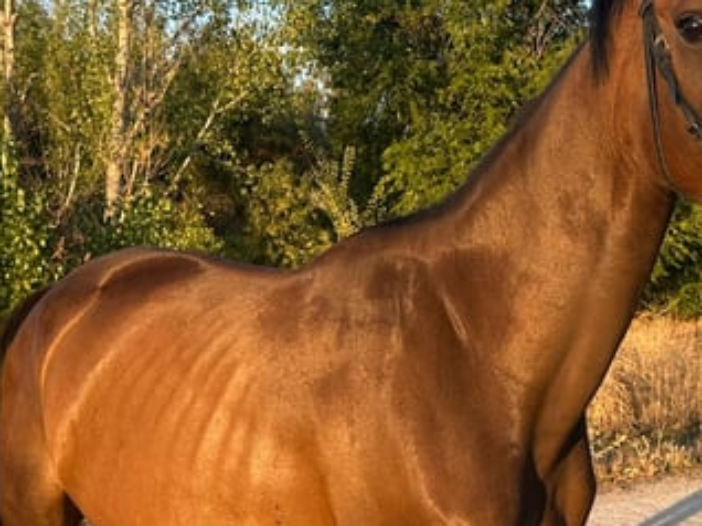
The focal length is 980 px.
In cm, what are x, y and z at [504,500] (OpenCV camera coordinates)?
(28, 43, 176)

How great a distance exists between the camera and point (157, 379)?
7.91 ft

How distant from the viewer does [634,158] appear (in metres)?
1.69

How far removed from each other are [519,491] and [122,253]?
1.88 metres

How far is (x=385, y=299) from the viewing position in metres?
1.97

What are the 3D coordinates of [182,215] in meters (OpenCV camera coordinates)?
(-1.99, -0.56, 11.80)

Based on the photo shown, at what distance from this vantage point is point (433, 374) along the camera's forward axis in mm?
1833

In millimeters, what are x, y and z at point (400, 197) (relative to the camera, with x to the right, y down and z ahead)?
(926, -1190, 18044)

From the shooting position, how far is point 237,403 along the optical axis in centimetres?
212

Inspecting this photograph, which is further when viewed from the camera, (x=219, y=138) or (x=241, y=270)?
(x=219, y=138)

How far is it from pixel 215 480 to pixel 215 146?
1283 cm

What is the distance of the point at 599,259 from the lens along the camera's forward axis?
5.84 feet

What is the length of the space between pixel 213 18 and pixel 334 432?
1247cm

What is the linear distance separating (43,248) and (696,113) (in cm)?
744

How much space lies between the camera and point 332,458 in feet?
6.20

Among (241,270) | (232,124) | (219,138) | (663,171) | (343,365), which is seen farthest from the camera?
(232,124)

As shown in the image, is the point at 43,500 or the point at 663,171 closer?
the point at 663,171

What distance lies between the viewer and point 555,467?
75.0 inches

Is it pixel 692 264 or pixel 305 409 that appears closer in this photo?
pixel 305 409

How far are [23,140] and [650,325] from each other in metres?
9.65

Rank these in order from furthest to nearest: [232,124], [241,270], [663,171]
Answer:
[232,124], [241,270], [663,171]

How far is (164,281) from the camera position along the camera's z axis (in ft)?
9.23

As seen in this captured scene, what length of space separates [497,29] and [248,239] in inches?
237
